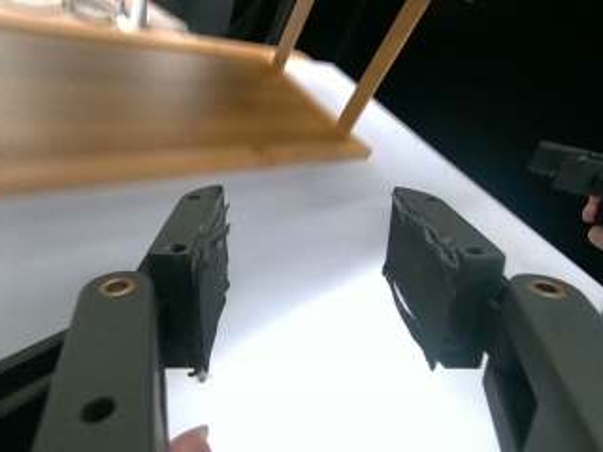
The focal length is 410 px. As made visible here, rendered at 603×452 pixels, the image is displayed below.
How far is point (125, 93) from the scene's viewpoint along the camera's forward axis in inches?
13.35

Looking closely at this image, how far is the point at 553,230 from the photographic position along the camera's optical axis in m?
1.149

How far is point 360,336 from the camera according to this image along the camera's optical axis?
26.7cm

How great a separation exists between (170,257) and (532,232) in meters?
0.572

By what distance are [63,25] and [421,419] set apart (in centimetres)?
44.4

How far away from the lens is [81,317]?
63mm

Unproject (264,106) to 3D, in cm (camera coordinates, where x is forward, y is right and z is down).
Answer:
(44.1, -4.0, -13.0)

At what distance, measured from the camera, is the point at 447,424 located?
0.249 meters

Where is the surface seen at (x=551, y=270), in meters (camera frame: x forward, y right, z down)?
(0.486, 0.289, 0.052)

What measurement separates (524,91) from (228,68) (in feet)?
3.231

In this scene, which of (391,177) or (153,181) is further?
(391,177)

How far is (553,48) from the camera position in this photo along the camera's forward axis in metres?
1.091

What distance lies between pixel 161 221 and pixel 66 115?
0.369 ft

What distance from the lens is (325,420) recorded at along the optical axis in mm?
211

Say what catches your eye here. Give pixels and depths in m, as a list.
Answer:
- bottom shelf (74, 113): 0.289 m

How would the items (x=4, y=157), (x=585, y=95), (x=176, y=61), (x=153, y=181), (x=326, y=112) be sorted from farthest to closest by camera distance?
1. (x=585, y=95)
2. (x=326, y=112)
3. (x=176, y=61)
4. (x=153, y=181)
5. (x=4, y=157)

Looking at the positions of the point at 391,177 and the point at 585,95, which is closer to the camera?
the point at 391,177

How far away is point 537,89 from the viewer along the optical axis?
112.2 cm
